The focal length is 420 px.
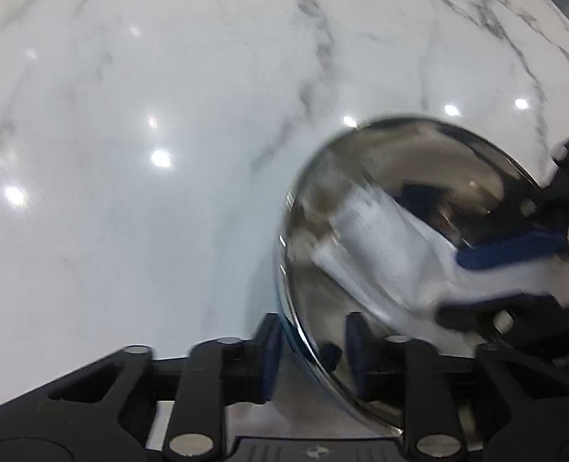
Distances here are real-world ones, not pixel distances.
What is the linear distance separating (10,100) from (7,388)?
0.154 meters

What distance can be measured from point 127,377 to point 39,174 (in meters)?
0.146

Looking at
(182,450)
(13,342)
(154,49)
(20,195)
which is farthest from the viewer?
(154,49)

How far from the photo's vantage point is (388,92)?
25.1 cm

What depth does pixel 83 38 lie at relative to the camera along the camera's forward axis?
0.222m

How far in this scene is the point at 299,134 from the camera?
22.2 cm

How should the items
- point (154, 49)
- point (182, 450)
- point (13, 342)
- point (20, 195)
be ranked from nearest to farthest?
point (182, 450) → point (13, 342) → point (20, 195) → point (154, 49)

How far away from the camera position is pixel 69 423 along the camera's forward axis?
0.063 meters

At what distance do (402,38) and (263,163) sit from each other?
161 mm

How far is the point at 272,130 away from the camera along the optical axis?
219mm

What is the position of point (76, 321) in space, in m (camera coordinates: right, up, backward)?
(-0.088, -0.038, -0.160)

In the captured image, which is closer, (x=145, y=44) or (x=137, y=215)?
(x=137, y=215)

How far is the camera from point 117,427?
0.211ft

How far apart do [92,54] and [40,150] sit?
7.1cm

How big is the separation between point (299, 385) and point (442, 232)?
0.300 ft

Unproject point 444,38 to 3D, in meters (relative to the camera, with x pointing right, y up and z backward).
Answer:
(0.125, 0.154, -0.294)

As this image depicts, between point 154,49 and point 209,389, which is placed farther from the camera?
point 154,49

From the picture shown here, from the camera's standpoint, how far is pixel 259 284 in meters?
0.184

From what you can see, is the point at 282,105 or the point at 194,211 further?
the point at 282,105

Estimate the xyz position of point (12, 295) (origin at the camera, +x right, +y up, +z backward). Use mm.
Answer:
(-120, -28, -157)

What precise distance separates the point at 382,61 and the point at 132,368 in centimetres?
25.0

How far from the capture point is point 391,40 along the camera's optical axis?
0.907 ft

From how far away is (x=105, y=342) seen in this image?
0.159m
